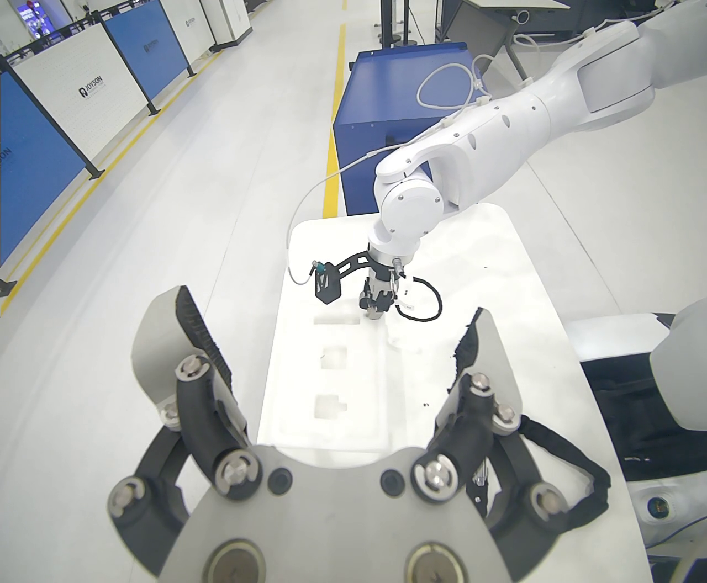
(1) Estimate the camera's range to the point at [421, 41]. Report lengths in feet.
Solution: 10.5 ft
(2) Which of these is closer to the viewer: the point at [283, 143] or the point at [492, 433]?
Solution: The point at [492, 433]
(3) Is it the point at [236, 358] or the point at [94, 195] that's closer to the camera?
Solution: The point at [236, 358]
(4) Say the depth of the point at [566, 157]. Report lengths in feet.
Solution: 5.6 ft
